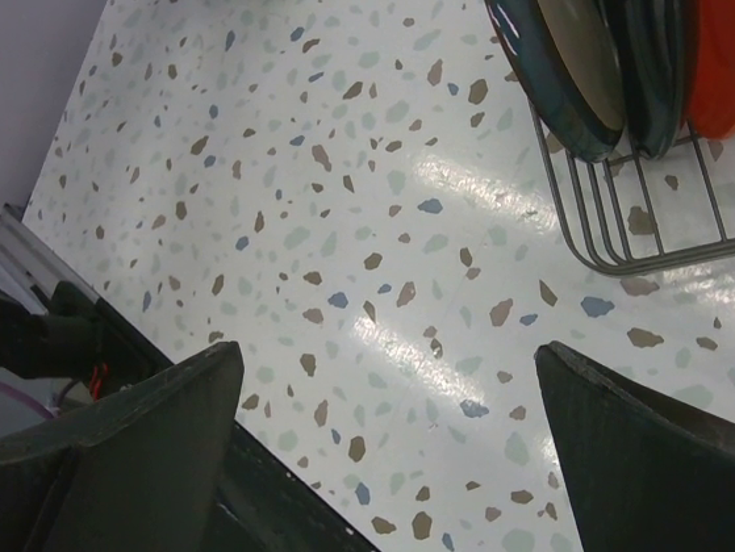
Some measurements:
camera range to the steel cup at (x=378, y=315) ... no steel cup in view
sensor-to-pixel (x=617, y=306) distance ... 30.1 cm
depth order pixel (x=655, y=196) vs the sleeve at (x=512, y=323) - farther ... not in view
